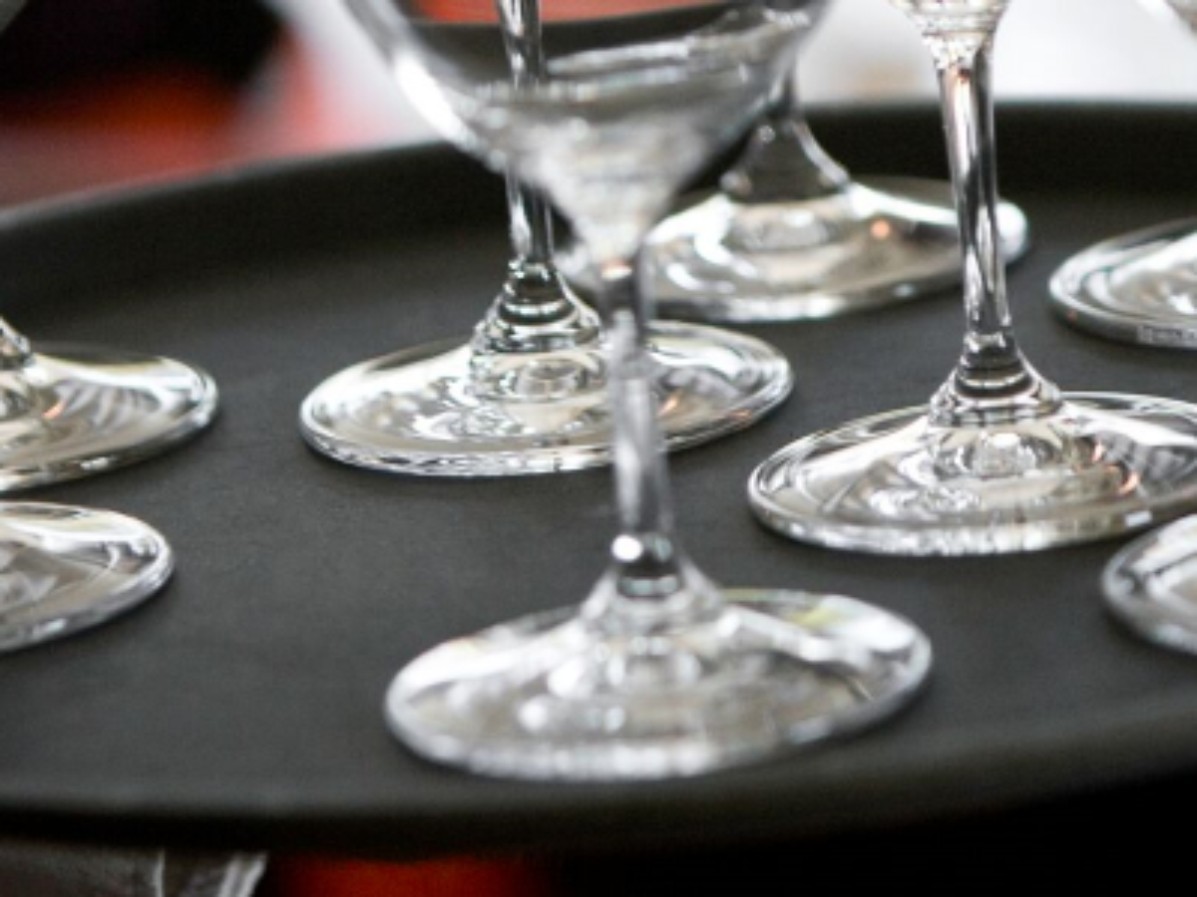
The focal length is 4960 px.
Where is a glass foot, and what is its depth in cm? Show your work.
Location: (653, 683)
Edges: (390, 716), (926, 656)
Span in the image = sqrt((926 - 390)^2 + (716 - 656)^2) = 539 px
True span: about 7.0 cm
Depth = focal length * true span / span in the image = 4960 * 7.0 / 539 = 64.4 cm
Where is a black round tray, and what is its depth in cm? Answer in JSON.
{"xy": [492, 548], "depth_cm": 72.7}
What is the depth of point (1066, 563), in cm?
69.5
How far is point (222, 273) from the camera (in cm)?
92.6
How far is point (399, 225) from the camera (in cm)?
94.4
